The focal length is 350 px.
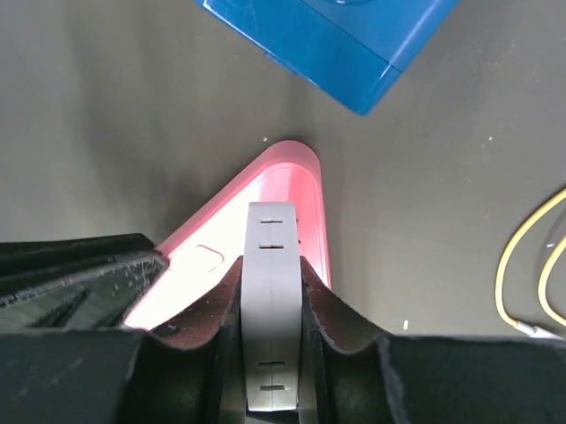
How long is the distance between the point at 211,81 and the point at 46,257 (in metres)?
0.105

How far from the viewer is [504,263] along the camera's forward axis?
178mm

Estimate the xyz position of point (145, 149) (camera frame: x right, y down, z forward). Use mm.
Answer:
(-74, -34, 188)

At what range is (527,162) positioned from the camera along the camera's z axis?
15.2 cm

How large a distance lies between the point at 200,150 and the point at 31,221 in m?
0.147

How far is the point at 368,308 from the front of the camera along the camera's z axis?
0.709ft

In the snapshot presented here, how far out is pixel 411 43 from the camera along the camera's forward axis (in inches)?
3.39

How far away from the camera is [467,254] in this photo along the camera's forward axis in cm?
18.2

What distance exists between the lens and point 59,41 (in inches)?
6.54

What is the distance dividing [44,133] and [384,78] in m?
0.194

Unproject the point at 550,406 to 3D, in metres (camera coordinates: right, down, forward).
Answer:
(0.023, 0.017, 0.030)

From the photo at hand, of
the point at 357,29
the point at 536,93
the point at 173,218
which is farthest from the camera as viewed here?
the point at 173,218

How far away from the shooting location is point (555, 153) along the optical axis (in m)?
0.148

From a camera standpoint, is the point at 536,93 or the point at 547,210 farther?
the point at 547,210

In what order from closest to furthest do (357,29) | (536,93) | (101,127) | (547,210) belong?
(357,29) < (536,93) < (547,210) < (101,127)

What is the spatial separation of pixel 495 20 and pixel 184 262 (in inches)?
6.48

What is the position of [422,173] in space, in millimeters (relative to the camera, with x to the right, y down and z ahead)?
(65, -18, 164)

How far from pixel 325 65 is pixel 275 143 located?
8.0 cm

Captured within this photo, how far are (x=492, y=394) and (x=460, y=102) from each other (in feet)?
0.462

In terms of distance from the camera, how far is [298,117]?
16.2cm

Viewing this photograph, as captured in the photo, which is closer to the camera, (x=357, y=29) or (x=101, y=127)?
(x=357, y=29)

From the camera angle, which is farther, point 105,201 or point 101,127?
point 105,201

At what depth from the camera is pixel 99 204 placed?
0.217m
